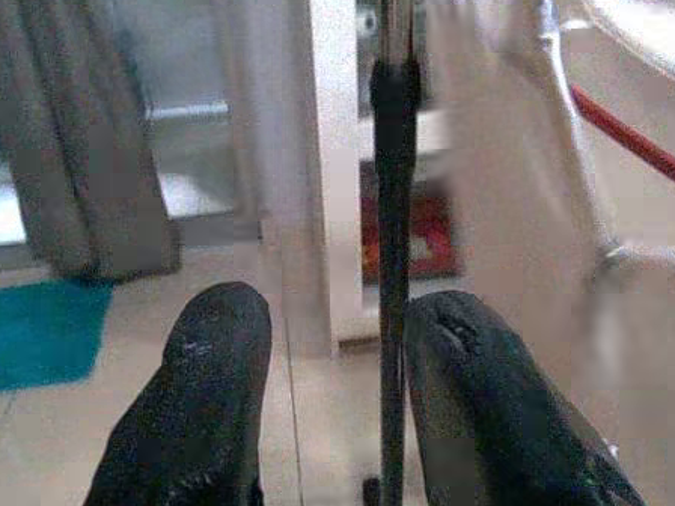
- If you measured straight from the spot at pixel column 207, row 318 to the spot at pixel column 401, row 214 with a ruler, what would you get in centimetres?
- 32.5 cm.
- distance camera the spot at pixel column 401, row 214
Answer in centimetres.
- 40.0 cm.
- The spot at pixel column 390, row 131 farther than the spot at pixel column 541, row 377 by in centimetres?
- 29.0 cm.
